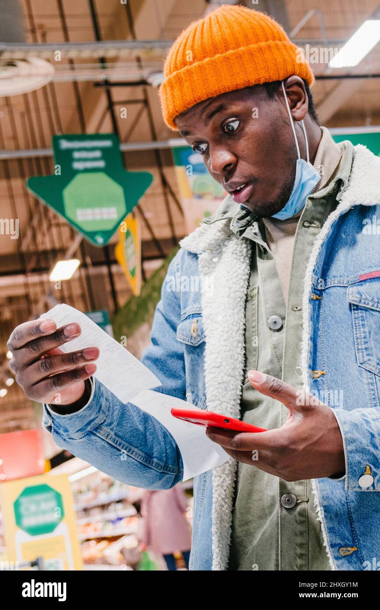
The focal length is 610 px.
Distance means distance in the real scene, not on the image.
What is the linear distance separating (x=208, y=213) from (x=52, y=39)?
2604 millimetres

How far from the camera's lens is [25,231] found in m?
8.49

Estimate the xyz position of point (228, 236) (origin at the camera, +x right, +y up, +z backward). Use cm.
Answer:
(9, 16, -142)

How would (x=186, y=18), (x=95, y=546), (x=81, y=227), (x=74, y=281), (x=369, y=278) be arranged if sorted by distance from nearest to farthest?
(x=369, y=278) < (x=81, y=227) < (x=186, y=18) < (x=95, y=546) < (x=74, y=281)

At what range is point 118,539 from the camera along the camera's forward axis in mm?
5980

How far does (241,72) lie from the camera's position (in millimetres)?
1332

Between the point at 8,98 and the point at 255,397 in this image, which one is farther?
the point at 8,98

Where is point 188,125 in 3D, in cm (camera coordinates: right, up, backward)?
(0, 40, -137)

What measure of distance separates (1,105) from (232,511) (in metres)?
6.16

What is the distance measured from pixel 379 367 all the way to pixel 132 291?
4067 millimetres

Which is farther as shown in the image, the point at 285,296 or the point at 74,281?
the point at 74,281

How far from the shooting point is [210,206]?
3711 millimetres

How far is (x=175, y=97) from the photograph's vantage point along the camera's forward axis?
1351 mm

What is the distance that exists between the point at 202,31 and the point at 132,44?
2.69 metres

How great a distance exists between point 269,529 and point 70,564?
3.73m

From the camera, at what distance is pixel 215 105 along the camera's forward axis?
1329 mm

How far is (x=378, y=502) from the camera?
1.08m

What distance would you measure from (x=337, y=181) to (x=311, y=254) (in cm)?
19

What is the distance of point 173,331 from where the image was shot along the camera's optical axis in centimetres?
143

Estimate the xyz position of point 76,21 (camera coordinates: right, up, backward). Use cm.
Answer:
(-96, 238, -509)

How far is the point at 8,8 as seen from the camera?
360 centimetres

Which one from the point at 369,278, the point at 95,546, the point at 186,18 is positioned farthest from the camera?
the point at 95,546

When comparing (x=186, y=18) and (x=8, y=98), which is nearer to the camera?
(x=186, y=18)
